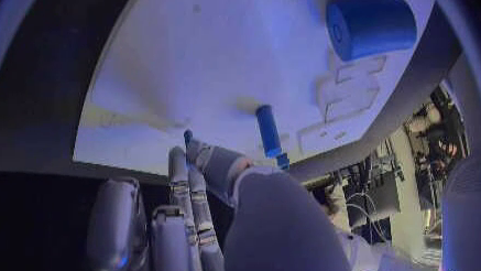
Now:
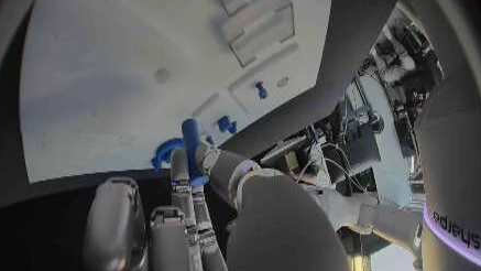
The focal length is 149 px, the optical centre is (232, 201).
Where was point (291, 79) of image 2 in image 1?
[346, 134]
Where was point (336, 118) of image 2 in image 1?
[366, 166]
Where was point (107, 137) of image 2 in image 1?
[179, 143]
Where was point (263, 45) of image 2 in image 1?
[345, 111]
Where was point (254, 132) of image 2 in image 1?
[296, 169]
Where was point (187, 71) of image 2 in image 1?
[280, 110]
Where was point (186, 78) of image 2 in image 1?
[275, 116]
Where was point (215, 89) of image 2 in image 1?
[288, 131]
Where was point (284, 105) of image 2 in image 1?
[330, 151]
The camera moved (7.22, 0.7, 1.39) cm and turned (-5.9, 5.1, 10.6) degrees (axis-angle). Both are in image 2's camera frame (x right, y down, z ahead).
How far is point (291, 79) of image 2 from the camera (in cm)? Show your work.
Same point in image 1: (346, 134)
Lens distortion: too large to triangulate
Estimated depth: about 22.1 cm
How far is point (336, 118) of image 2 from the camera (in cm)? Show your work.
Same point in image 1: (366, 166)
Lens distortion: too large to triangulate
Estimated depth: about 61.2 cm
